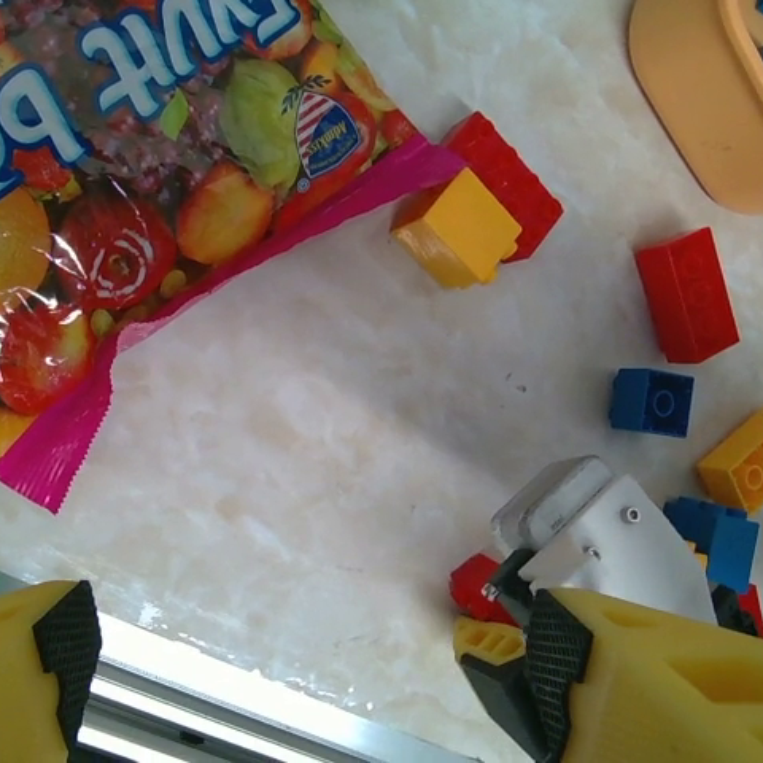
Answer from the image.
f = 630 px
**Question:** What's the offset between my fingertips and the snack bag at [99, 191], per axis of my own frame (inches)? Answer in JSON. Use signs: + is right and up and forward.
**Answer:** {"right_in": -2.7, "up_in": 1.6, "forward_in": 5.4}

